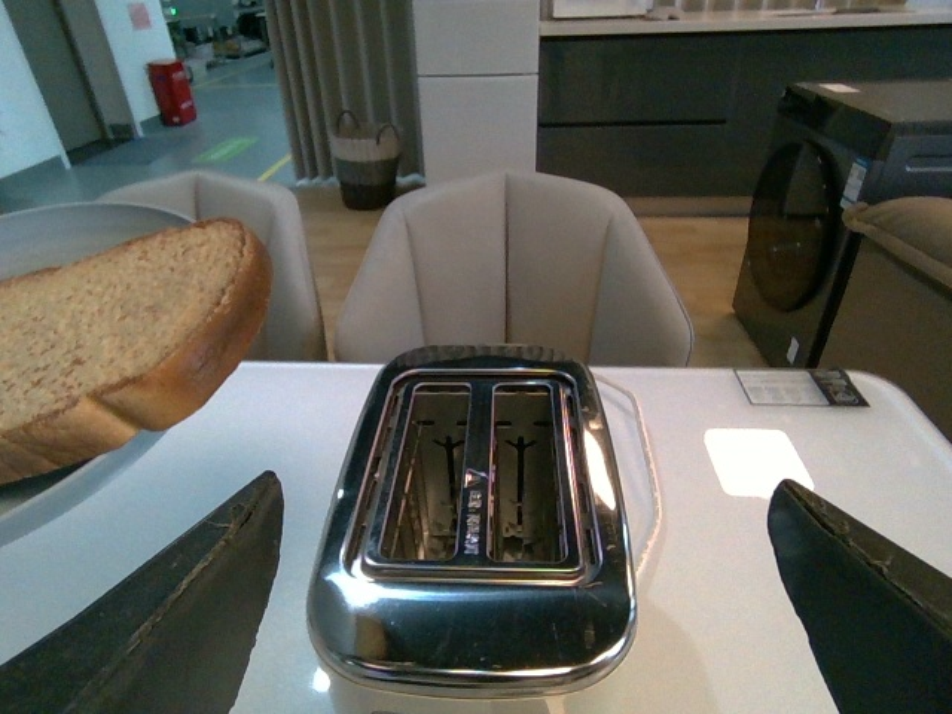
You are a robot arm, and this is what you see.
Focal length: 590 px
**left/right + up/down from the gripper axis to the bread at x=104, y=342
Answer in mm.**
Left: 132 mm, down: 22 mm

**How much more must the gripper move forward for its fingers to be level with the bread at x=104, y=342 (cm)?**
10 cm

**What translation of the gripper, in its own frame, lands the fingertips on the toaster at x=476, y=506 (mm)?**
Left: 8 mm, down: 148 mm, forward: 153 mm

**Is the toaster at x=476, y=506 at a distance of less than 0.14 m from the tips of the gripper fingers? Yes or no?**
No

